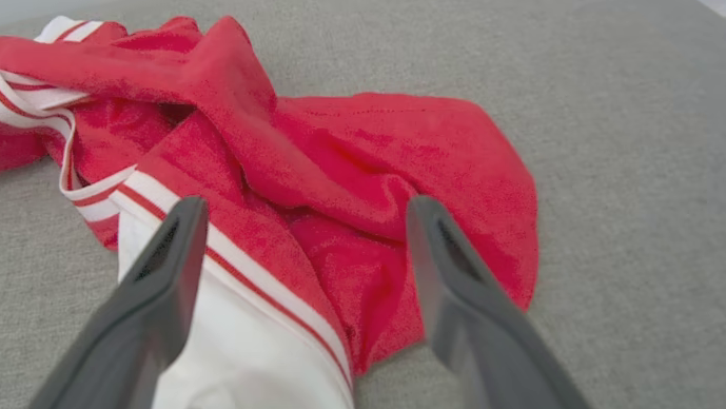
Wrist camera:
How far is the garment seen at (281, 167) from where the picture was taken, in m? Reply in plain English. The garment seen at (281, 167) sits 0.207 m from the camera.
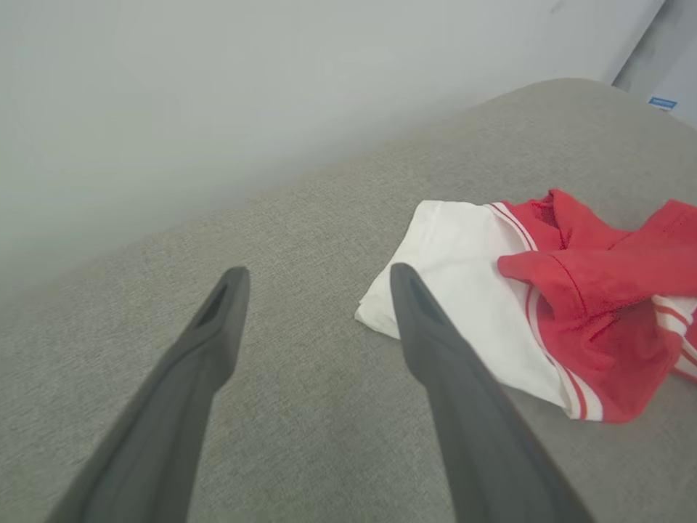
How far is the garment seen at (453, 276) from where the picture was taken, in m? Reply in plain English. The garment seen at (453, 276) sits 0.247 m from the camera.
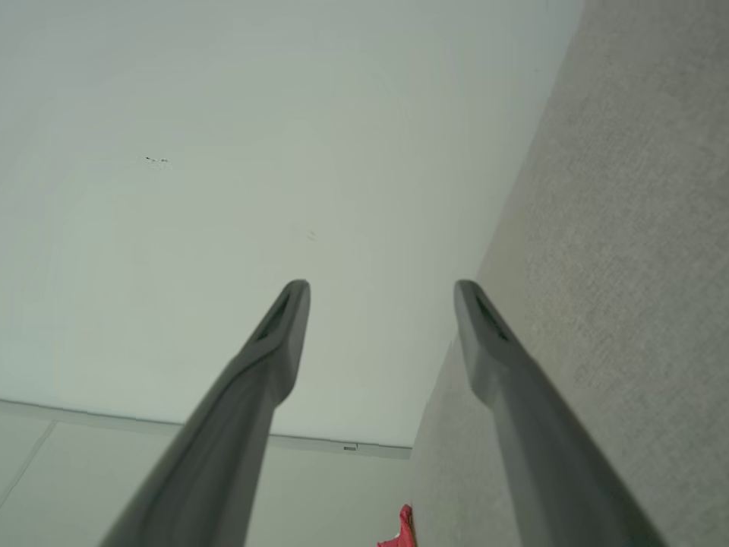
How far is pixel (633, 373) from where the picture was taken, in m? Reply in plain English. Pixel (633, 373) sits 0.182 m from the camera.
